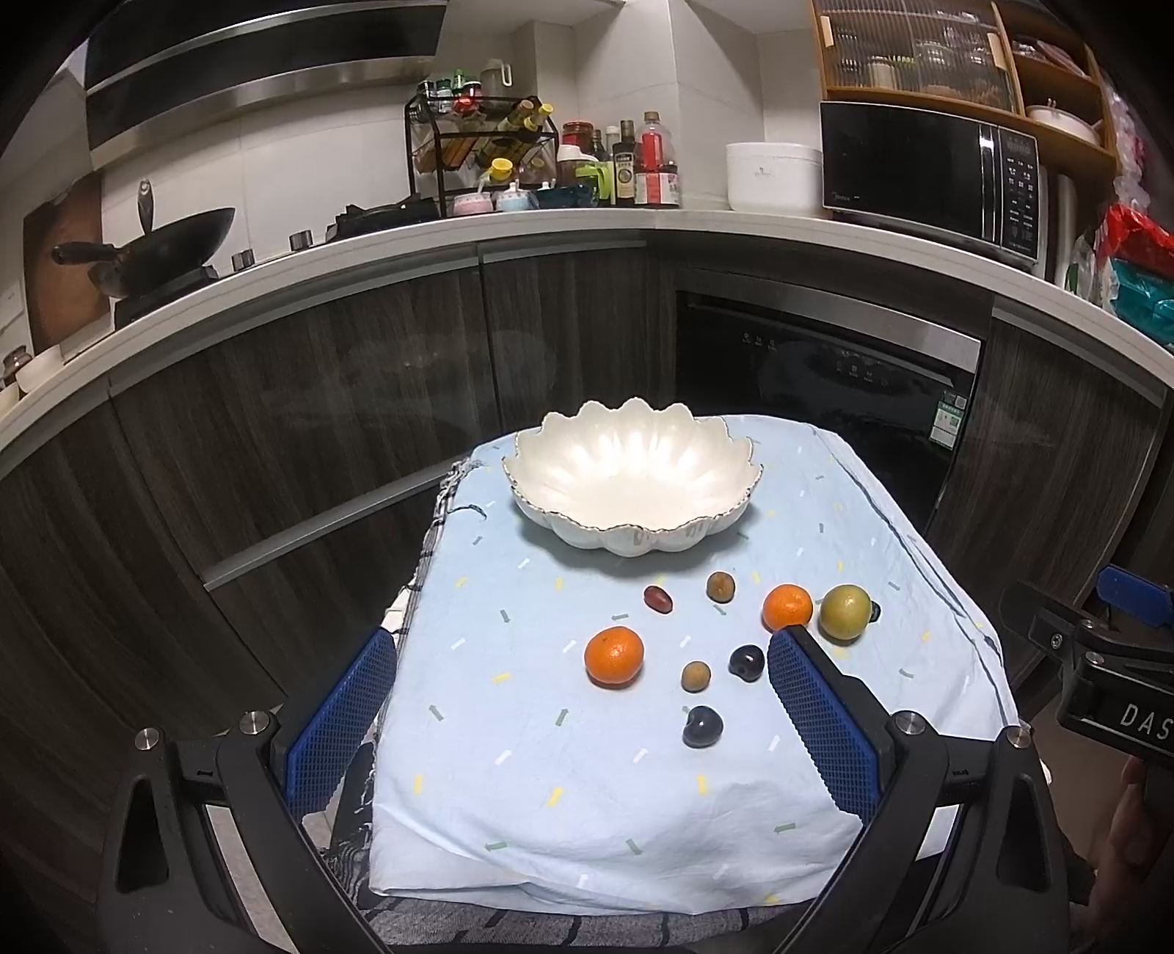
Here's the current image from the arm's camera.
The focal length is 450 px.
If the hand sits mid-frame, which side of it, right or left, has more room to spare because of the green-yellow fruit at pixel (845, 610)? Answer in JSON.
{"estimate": "left"}
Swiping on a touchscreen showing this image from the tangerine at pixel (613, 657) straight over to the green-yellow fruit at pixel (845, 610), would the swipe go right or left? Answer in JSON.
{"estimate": "right"}
